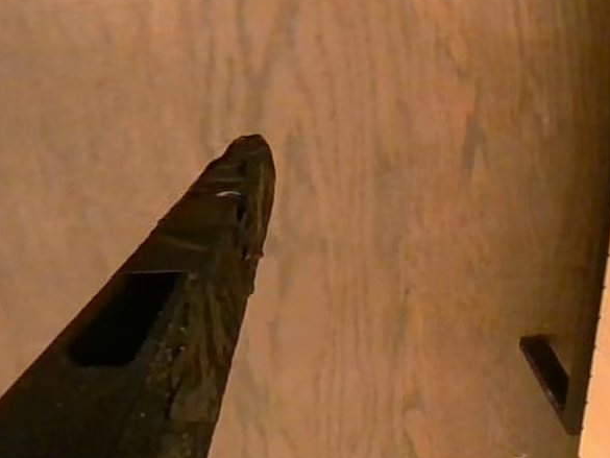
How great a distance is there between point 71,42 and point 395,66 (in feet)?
0.61

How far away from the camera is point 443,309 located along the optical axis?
0.50 metres

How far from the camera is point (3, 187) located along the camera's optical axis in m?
0.44

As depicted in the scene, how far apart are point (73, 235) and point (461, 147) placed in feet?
0.83

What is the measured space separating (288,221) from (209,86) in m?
0.10

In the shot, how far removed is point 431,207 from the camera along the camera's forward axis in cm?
46.7

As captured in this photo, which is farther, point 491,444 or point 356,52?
point 491,444

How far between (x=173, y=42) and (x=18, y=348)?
0.23 metres

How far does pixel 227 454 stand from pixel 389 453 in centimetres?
12.9

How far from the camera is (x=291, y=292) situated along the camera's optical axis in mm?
488

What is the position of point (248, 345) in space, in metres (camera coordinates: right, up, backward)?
(-0.037, -0.084, -0.504)

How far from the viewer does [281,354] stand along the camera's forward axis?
51.0 cm

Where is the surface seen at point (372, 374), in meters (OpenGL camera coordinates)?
(0.054, -0.113, -0.524)

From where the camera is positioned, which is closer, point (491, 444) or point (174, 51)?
point (174, 51)

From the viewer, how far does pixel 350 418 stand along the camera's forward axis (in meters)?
0.54

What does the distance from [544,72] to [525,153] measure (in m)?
0.06

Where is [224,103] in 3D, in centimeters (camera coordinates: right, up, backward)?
(-4.6, 7.7, -42.6)

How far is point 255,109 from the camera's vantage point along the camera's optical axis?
0.43 m

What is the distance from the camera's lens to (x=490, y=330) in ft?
1.69

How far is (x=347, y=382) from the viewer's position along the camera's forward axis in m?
0.53
